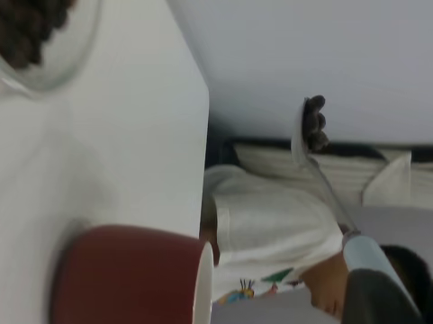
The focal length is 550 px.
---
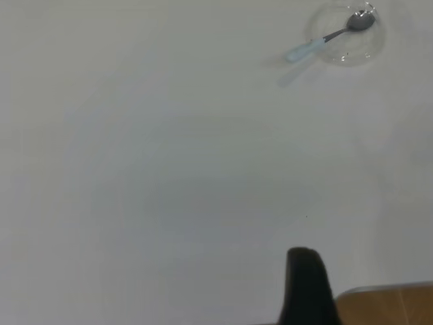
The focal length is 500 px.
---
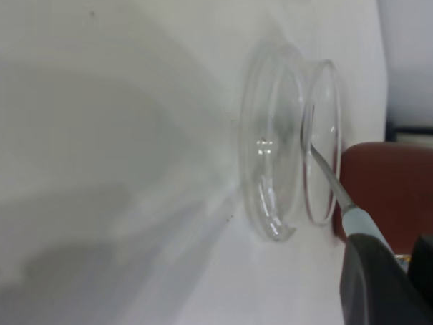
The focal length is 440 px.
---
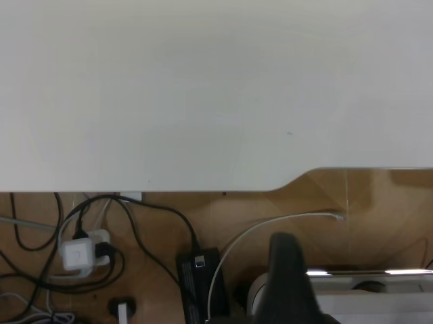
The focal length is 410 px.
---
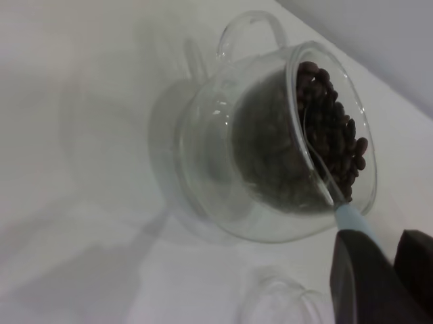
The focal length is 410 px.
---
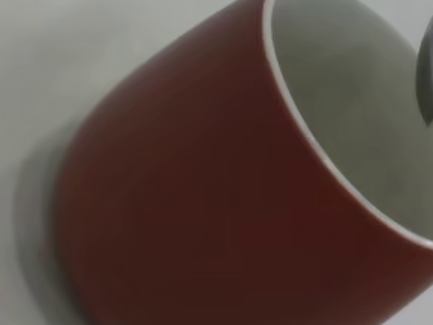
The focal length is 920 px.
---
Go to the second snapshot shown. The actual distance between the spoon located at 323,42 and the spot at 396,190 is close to 19cm.
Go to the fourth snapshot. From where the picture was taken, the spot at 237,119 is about 43cm away.
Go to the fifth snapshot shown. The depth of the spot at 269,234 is 27cm.
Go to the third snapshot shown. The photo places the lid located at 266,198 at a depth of 20cm.
